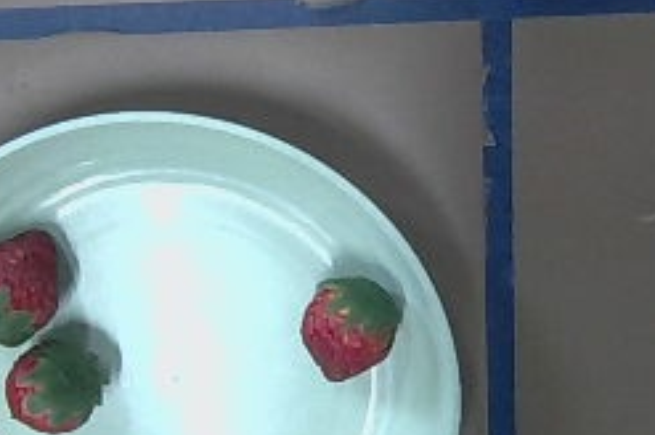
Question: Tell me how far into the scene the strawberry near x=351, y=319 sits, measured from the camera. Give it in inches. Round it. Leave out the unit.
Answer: 15

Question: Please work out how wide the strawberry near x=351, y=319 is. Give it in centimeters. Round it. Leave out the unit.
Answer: 3

